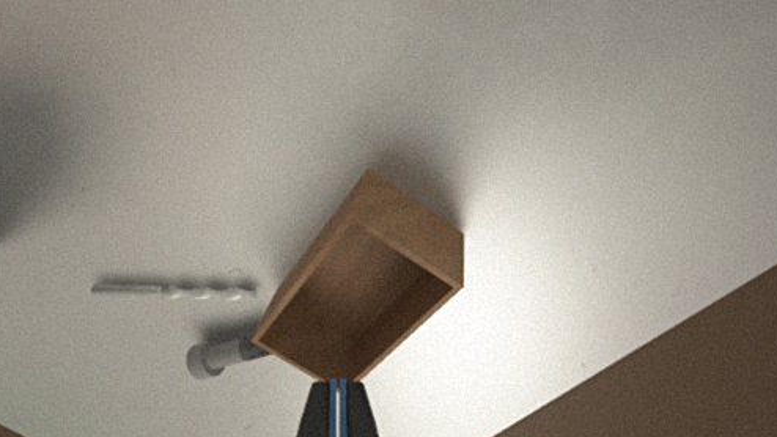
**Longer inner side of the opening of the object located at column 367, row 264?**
Approximately 6cm.

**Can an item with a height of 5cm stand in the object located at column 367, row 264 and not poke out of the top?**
No.

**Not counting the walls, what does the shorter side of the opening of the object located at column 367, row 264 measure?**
Approximately 4cm.

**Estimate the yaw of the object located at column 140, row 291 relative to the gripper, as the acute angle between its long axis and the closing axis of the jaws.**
Approximately 9 degrees.

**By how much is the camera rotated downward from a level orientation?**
Approximately 59 degrees.

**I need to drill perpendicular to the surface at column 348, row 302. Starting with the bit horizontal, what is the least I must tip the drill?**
Approximately 90 degrees.

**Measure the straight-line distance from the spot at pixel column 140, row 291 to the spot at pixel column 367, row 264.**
Approximately 10cm.

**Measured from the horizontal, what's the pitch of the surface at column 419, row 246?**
Approximately 89 degrees.

